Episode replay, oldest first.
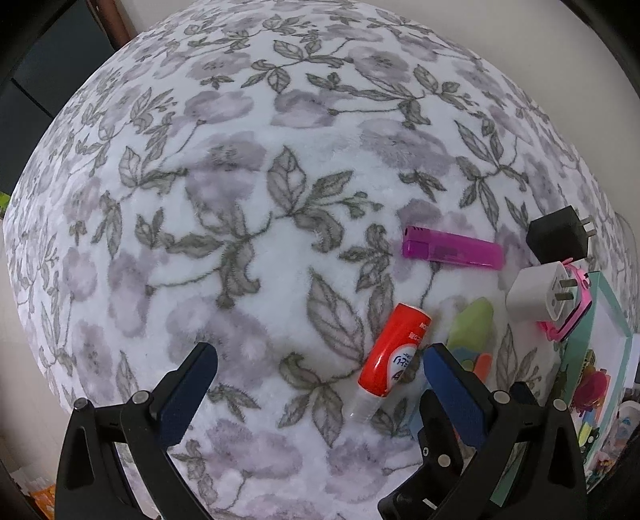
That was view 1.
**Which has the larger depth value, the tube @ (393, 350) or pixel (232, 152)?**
Pixel (232, 152), I'd say.

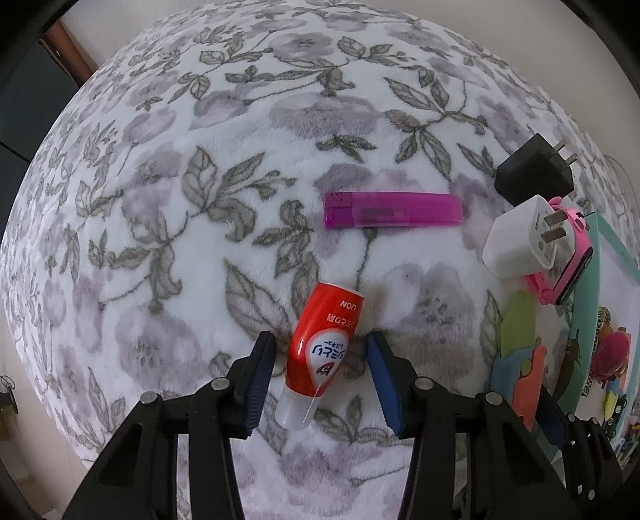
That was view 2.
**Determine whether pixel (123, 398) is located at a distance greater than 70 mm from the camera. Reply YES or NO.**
YES

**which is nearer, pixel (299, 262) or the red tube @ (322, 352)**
That's the red tube @ (322, 352).

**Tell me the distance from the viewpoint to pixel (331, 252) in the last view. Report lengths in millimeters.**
Approximately 131 mm.

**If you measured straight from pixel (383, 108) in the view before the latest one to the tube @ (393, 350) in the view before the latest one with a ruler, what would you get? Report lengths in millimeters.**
I'd say 184 mm.

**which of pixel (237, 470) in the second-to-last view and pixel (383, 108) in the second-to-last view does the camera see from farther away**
Pixel (383, 108) in the second-to-last view is more distant.

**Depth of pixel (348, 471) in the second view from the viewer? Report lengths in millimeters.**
Approximately 112 mm.

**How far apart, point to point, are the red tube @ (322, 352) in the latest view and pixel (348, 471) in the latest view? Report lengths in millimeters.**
approx 87 mm

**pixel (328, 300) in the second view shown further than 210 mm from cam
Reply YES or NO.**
NO

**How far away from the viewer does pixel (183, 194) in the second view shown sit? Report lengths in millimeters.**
Depth: 138 mm.

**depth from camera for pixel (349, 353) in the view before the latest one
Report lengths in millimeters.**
The camera is 143 mm from pixel (349, 353) in the view before the latest one.

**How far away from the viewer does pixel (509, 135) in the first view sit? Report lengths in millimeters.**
169 mm from the camera.

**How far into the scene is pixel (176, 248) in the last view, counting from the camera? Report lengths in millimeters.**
Depth: 134 mm.

